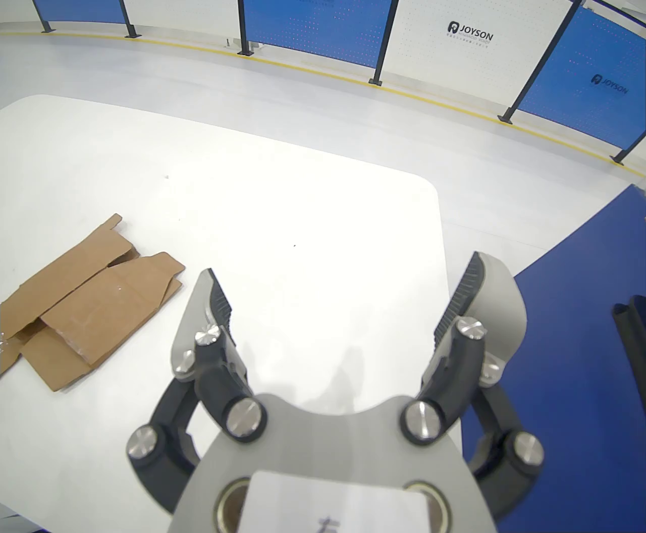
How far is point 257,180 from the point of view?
42.7cm

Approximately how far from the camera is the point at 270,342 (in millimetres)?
269

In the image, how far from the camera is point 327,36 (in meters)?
2.345

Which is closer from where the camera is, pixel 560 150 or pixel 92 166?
pixel 92 166

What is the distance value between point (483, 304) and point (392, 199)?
15.89 inches

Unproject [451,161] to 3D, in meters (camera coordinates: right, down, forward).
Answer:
(0.978, -0.753, 1.965)

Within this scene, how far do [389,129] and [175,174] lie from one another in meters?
2.083

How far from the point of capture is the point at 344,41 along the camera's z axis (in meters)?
2.345

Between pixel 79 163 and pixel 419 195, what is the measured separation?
2.044 ft

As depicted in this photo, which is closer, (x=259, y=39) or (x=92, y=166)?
(x=92, y=166)

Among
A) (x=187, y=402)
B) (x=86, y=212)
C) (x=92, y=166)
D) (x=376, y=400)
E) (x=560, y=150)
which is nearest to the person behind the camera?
(x=187, y=402)

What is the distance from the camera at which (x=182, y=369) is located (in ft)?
0.247

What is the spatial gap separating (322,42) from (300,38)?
0.780ft

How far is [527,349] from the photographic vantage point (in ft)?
1.056

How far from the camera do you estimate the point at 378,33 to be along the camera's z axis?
224.1 cm

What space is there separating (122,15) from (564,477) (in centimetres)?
465.8

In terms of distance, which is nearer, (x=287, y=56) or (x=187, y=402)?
(x=187, y=402)

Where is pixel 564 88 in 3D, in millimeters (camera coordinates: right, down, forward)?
(2212, -1580, 2176)

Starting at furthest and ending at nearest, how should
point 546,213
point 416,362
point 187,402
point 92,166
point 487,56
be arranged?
point 487,56
point 546,213
point 92,166
point 416,362
point 187,402

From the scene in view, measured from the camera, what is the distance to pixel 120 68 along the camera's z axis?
209.6cm

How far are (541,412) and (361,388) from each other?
21.2 centimetres

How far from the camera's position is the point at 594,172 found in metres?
2.335

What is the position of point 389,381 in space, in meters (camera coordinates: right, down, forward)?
(0.064, 0.140, 0.264)
